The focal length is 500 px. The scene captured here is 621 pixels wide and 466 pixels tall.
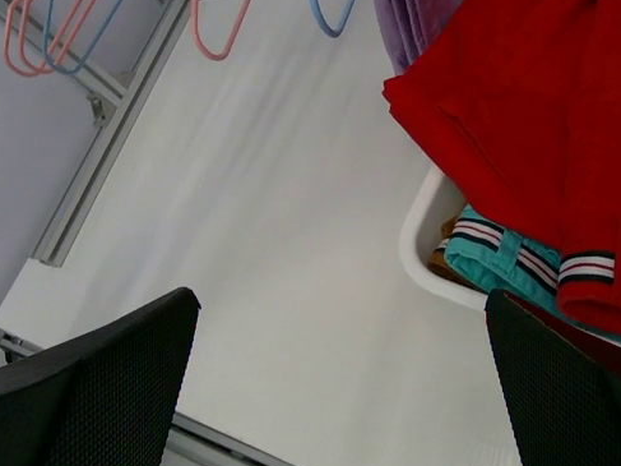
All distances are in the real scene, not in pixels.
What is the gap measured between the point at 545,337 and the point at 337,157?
0.54 metres

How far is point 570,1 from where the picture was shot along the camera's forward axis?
1.111 feet

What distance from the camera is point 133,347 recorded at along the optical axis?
0.362 ft

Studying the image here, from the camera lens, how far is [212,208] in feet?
2.30

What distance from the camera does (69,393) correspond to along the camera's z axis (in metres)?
0.09

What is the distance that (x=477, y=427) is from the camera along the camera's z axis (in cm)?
40.9

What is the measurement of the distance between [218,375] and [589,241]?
0.43 meters

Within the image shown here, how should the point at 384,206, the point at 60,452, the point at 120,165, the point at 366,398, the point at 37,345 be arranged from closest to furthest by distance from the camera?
the point at 60,452
the point at 366,398
the point at 384,206
the point at 37,345
the point at 120,165

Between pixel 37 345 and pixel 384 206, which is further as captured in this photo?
pixel 37 345

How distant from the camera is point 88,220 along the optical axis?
0.84m

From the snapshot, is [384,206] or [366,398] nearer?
[366,398]

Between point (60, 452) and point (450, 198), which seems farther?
point (450, 198)

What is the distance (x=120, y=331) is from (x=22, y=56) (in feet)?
2.72

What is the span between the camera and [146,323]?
11.8 cm

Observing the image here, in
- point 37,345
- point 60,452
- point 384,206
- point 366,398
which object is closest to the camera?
point 60,452

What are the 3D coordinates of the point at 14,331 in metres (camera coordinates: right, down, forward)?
(-0.455, 0.152, 0.792)

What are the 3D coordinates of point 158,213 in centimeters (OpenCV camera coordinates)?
(-22.2, -2.8, 75.3)

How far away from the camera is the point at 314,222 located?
600 millimetres

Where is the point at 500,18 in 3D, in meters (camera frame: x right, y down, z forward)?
(0.139, -0.157, 0.357)

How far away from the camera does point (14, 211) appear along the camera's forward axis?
34.25 inches

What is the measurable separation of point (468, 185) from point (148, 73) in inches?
31.00

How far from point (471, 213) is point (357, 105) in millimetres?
377

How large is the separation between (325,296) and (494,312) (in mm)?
406
